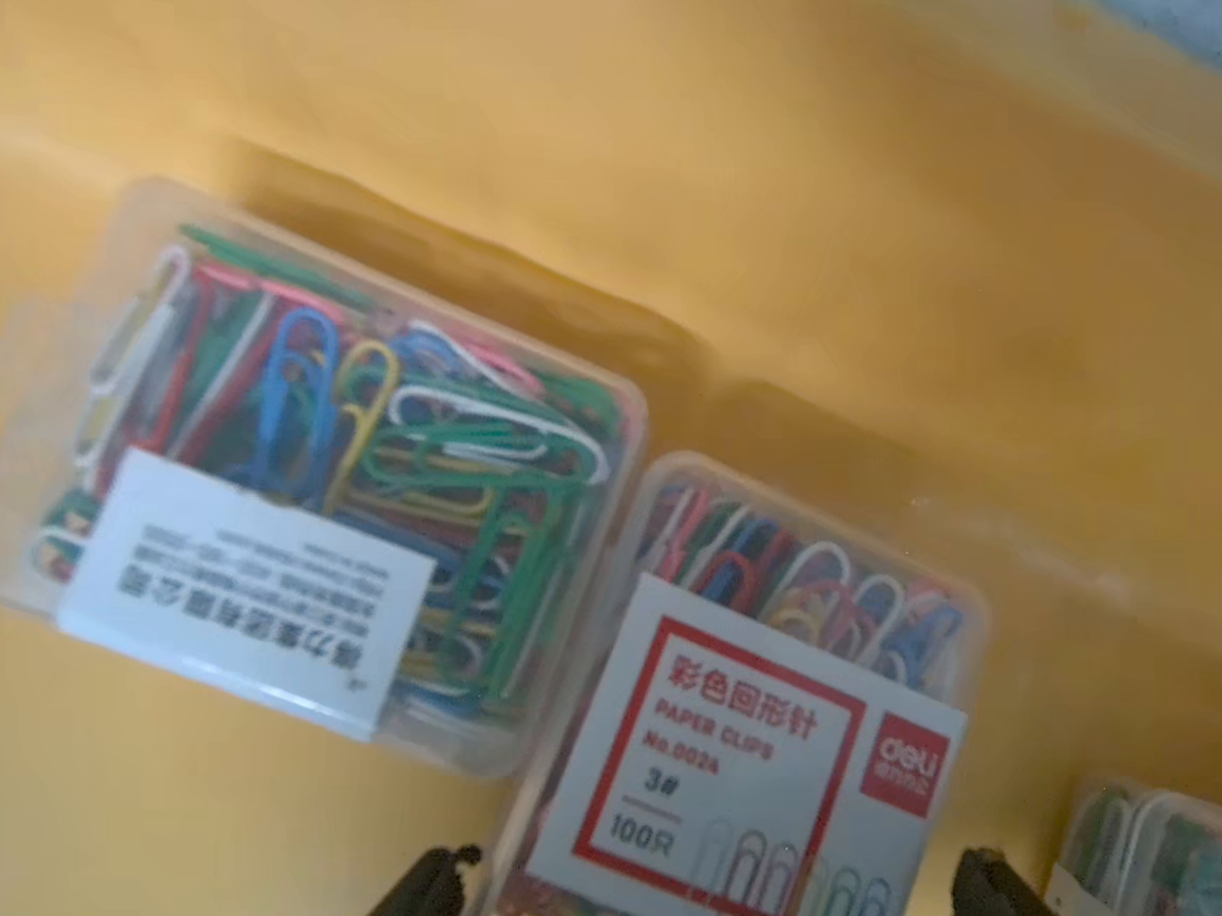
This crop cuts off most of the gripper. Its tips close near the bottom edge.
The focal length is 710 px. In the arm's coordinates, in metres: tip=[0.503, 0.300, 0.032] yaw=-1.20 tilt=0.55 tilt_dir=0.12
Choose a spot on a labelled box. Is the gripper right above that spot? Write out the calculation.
Labelled box: at (723, 776)
Where the gripper would land: (701, 896)
Gap right in the picture ≈ 0.001 m
Gap up in the picture ≈ 0.017 m
Picture right, in the arm's axes = (cos(yaw), sin(yaw)) = (cos(-1.20), sin(-1.20)) = (0.362, -0.932)
Picture up, in the arm's axes = (-sin(yaw), cos(yaw)) = (0.932, 0.362)
Move = gap right × picture right + gap up × picture up = 0.001 × (0.362, -0.932) + 0.017 × (0.932, 0.362) = (0.016, 0.005) m
Target = tip + move = (0.503, 0.300) + (0.016, 0.005) = (0.519, 0.305) m
Length of the move = √(0.016² + 0.005²) = 0.017 m
Lined up (within 0.02 m)? 0.017 < 0.02, so yes
